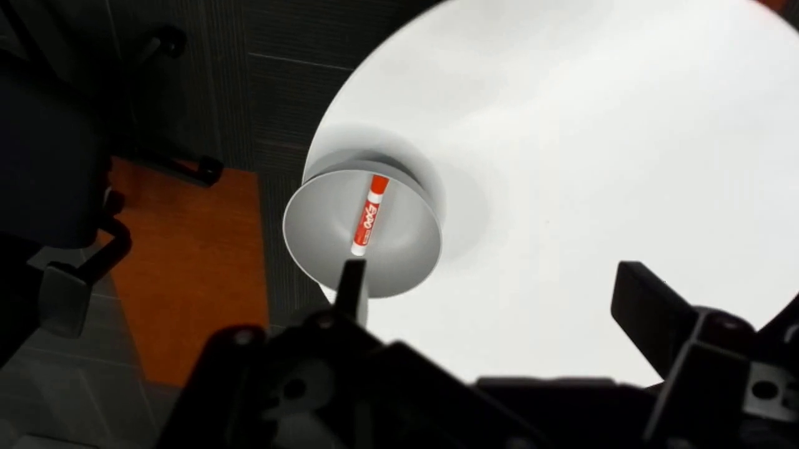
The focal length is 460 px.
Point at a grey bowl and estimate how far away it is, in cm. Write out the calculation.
Location: (326, 204)
Endpoints: (286, 209), (441, 245)
Apparent size = sqrt((441 - 286)**2 + (245 - 209)**2) = 159 px
Actual size ~ 17.0 cm
Distance from the camera = focal length * actual size / apparent size = 460 * 17.0 / 159 = 49.2 cm
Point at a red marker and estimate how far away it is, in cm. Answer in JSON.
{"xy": [367, 214], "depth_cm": 52.0}
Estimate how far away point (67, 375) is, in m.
2.080
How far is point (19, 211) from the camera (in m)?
0.949
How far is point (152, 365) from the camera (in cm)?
195.7
